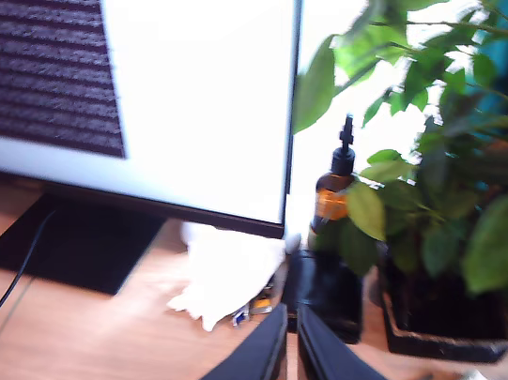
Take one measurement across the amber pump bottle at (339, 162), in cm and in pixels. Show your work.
True span ≈ 13.2 cm
Edges: (325, 226), (350, 115)
Span in pixels = sqrt((350 - 325)^2 + (226 - 115)^2) = 114 px
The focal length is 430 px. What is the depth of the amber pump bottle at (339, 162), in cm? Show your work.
Depth = focal length * true span / span in pixels = 430 * 13.2 / 114 = 49.8 cm
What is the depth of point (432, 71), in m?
0.43
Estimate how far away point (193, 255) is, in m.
0.50
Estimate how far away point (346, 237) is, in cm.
40.3
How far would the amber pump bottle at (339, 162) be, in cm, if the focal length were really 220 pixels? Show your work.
Depth = focal length * true span / span in pixels = 220 * 13.2 / 114 = 25.5 cm
